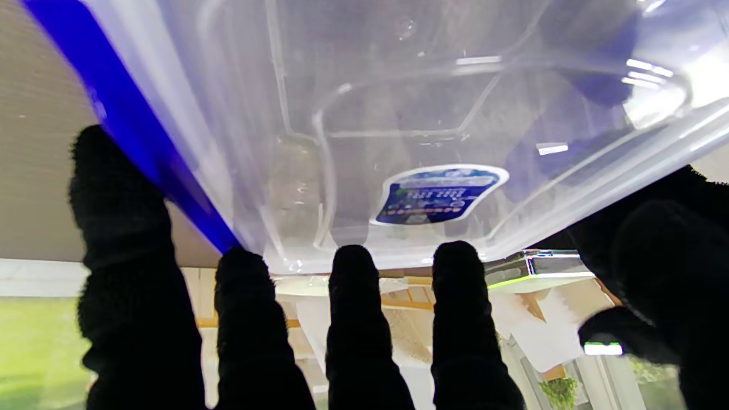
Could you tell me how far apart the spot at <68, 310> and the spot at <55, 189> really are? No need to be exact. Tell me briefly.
243 millimeters or so.
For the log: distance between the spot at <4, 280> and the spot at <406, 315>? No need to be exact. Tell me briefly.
About 548 millimeters apart.
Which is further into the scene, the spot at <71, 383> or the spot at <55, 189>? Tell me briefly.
The spot at <71, 383>, I'd say.
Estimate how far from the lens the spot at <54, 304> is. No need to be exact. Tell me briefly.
Roughly 411 millimeters.
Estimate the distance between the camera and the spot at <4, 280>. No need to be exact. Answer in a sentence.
I'd estimate 386 millimeters.
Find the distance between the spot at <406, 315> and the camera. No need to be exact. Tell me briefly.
About 703 millimeters from the camera.
